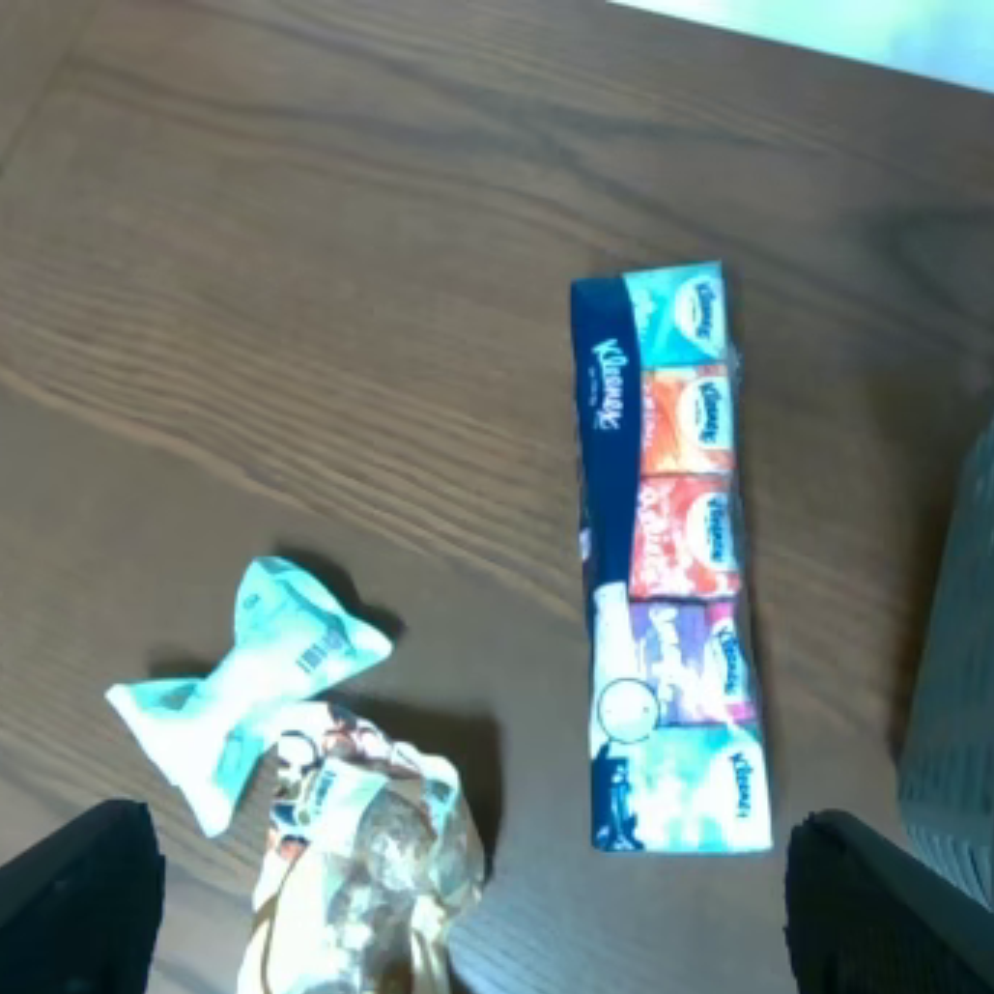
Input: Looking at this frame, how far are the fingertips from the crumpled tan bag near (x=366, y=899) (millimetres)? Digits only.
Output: 349
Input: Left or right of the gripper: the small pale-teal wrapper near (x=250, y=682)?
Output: left
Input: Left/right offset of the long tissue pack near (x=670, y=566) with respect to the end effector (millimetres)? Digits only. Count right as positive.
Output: 86
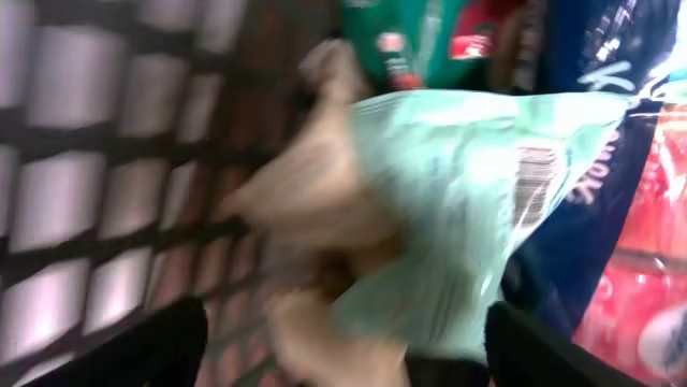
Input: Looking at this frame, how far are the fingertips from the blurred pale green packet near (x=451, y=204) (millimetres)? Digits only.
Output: 52
